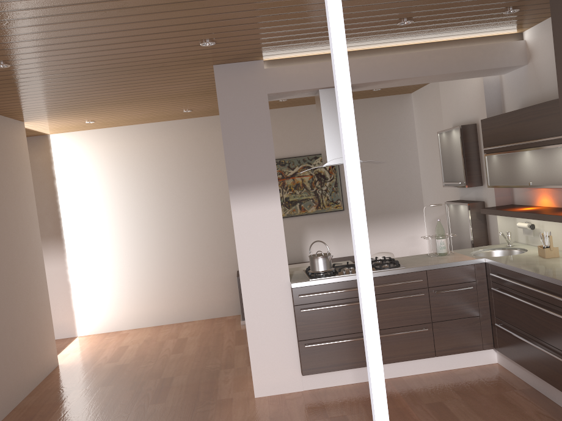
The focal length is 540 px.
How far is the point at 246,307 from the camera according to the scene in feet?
14.4

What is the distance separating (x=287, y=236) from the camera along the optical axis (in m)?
7.34

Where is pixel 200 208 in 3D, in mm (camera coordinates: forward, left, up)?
(7232, 1075, 20)

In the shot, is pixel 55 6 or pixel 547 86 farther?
pixel 547 86

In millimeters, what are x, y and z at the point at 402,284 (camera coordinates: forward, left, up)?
(4351, -970, -589)

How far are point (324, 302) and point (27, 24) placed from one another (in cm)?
284

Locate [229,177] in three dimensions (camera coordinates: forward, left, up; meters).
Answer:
(4.32, 0.41, 0.27)

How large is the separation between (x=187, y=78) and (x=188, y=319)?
3.74 meters

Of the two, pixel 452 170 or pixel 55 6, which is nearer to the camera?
pixel 55 6

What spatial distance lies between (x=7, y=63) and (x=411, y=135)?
17.3 ft

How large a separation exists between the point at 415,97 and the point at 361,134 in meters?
0.85

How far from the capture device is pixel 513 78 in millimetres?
4709

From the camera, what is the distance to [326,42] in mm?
3989

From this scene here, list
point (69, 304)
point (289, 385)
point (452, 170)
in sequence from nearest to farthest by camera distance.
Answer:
point (289, 385), point (452, 170), point (69, 304)

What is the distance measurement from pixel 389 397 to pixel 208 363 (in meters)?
2.03

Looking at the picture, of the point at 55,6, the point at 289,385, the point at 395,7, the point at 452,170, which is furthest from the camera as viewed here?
the point at 452,170

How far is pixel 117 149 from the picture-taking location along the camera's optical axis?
712 cm

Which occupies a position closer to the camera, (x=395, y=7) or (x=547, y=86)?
(x=395, y=7)

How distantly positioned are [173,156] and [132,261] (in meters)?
1.50

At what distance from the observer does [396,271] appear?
4372mm

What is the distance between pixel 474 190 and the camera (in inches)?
213

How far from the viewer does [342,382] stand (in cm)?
446

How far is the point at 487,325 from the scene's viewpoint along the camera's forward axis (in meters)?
4.45
